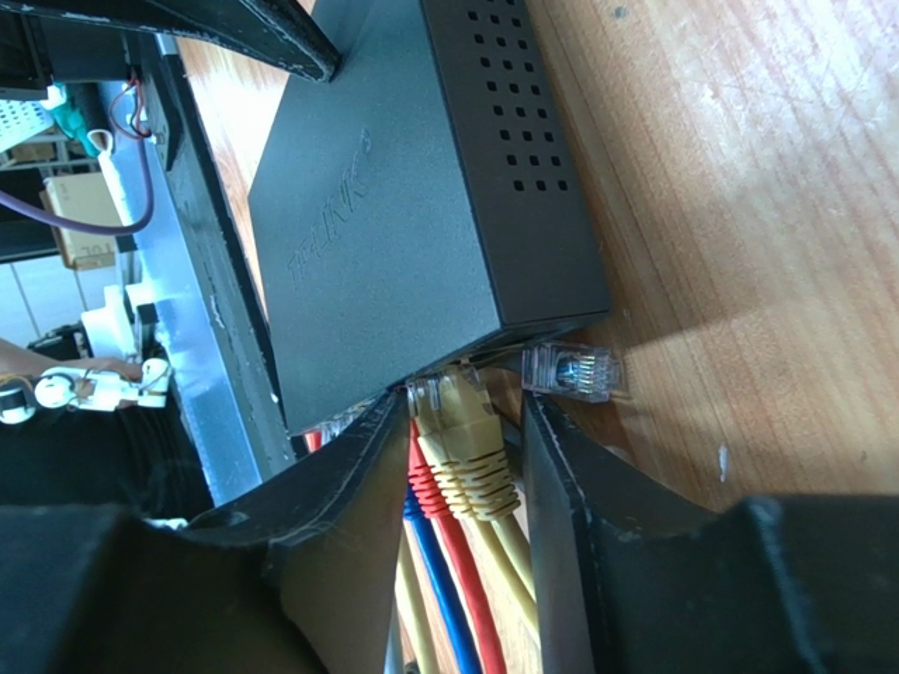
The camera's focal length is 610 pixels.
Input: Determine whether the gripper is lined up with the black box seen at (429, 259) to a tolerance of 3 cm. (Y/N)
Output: N
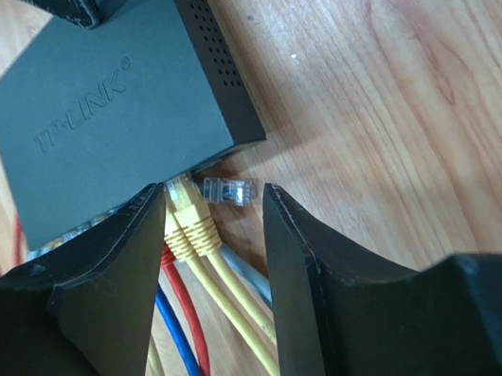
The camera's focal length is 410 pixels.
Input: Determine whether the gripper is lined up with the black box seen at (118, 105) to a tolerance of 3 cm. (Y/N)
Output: N
